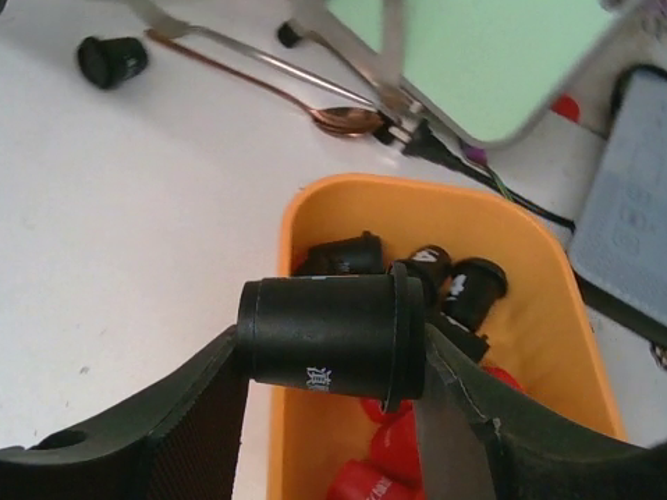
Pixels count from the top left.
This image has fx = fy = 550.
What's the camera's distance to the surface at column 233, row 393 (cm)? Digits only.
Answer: 12.1
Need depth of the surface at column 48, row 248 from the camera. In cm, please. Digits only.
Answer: 31.8
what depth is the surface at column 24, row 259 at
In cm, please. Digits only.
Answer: 31.0
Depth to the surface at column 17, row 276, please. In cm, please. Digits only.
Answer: 30.4
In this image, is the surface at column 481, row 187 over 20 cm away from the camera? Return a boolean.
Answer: True
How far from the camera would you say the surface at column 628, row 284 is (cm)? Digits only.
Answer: 33.0
